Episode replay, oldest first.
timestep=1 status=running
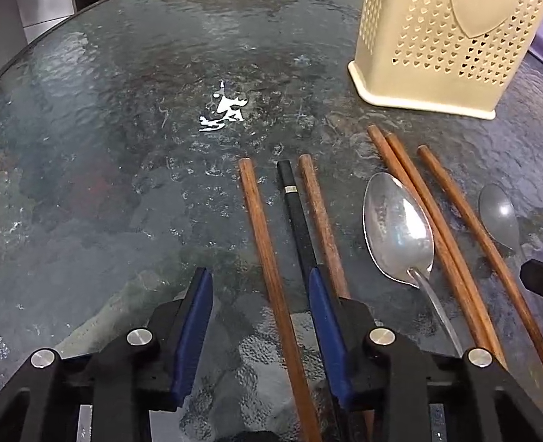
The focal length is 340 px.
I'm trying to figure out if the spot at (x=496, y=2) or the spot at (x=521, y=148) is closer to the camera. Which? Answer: The spot at (x=496, y=2) sits closer.
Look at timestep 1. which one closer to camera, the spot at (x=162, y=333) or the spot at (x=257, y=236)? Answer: The spot at (x=162, y=333) is closer.
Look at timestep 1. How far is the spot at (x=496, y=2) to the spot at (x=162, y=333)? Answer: Best guess: 25.5 cm.
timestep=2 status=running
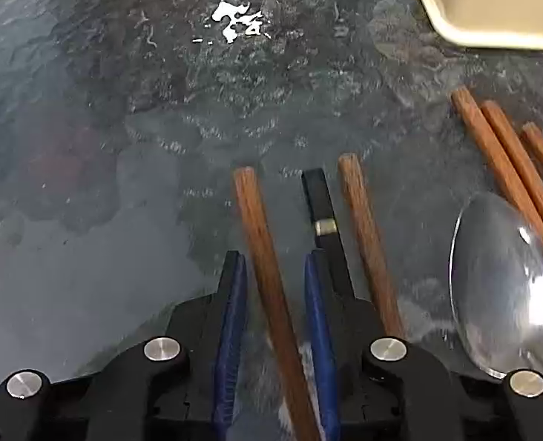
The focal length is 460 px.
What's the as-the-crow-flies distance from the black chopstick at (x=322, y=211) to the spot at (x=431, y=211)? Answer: It comes to 3.7 cm.
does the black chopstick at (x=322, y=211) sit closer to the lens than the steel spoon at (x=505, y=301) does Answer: No.
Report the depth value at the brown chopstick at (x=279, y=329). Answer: Somewhere near 12.5 cm.
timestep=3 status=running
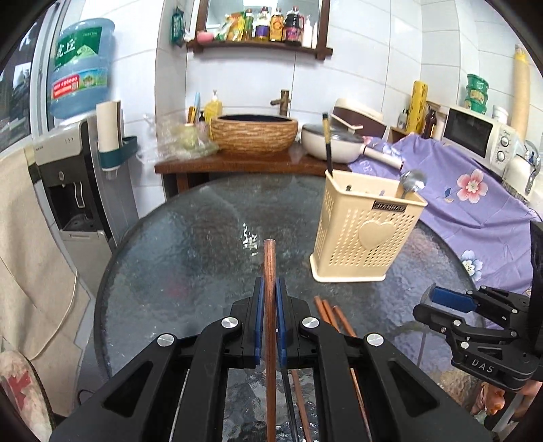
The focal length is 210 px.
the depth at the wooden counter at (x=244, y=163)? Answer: Roughly 73.7 cm.
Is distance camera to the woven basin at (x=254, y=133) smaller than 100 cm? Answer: Yes.
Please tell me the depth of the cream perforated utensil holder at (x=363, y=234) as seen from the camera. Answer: 25.6 cm from the camera.
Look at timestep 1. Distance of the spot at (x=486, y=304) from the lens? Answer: Maybe 14.6 cm.
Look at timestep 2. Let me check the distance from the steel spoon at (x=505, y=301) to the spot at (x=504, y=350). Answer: It comes to 1.5 cm.
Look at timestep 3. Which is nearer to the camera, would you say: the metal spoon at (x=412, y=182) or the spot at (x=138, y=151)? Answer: The closer one is the metal spoon at (x=412, y=182).
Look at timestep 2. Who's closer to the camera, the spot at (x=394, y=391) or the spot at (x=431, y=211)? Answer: Looks like the spot at (x=394, y=391).
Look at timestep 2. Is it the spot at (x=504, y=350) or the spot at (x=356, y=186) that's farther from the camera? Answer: Farther: the spot at (x=356, y=186)
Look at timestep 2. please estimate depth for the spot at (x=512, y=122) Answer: I'd estimate 16.0 cm.
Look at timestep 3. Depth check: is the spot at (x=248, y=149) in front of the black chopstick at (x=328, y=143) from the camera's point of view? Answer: No.
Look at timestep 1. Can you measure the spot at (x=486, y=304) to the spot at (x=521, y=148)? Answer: They're about 16.5 cm apart.
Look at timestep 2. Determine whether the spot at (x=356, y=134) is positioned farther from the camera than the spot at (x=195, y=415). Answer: Yes.
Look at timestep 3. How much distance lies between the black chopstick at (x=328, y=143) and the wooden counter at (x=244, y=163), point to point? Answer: About 53.3 cm, straight-line.
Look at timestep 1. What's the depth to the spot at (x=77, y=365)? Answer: It's roughly 6.6 cm from the lens.
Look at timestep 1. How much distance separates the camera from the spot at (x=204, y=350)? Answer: I'd say 13.1 cm.
